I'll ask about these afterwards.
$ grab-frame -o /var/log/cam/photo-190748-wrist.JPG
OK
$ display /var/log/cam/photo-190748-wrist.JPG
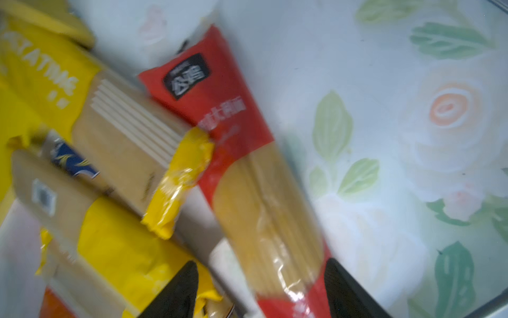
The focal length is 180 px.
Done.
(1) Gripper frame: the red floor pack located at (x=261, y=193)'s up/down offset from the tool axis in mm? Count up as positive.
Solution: 9
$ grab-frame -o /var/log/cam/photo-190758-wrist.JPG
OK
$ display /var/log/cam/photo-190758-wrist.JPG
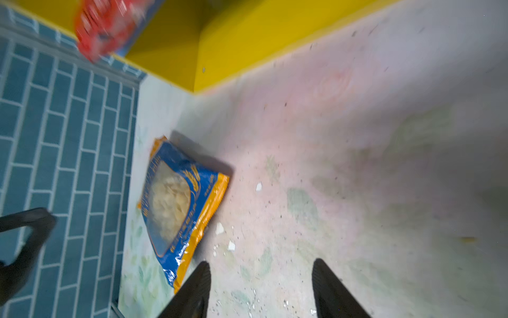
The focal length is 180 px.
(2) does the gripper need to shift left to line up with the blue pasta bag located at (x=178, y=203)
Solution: yes
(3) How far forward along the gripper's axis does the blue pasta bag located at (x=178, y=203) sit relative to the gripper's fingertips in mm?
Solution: 183
